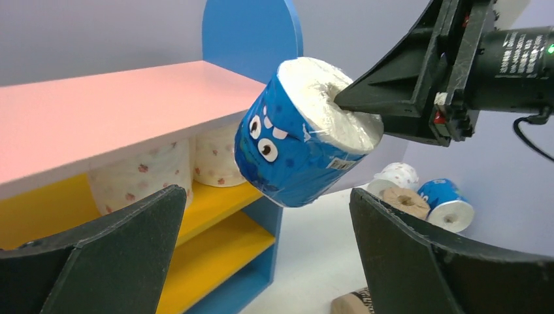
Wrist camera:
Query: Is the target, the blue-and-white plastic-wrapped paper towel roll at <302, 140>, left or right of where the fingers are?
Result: Right, as far as I can tell.
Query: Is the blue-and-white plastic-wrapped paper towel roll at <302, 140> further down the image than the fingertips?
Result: No.
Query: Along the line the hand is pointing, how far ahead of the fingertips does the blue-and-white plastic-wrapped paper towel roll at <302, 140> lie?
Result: 0.068 m.
